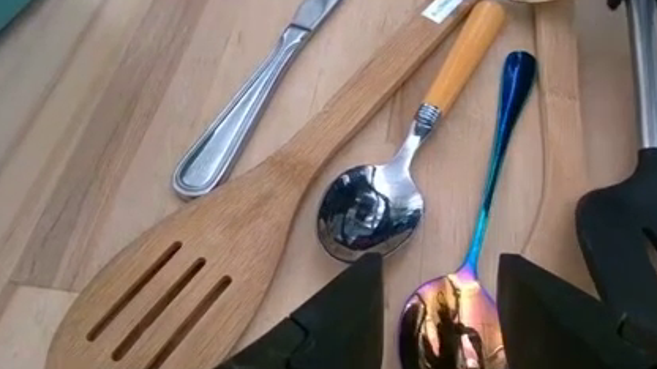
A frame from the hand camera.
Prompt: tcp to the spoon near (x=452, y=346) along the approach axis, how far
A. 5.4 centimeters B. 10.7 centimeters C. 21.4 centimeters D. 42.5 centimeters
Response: A

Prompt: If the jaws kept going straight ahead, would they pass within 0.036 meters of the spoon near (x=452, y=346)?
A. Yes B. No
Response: B

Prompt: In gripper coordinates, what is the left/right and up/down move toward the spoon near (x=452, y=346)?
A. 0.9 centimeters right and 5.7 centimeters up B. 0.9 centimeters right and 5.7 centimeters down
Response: B

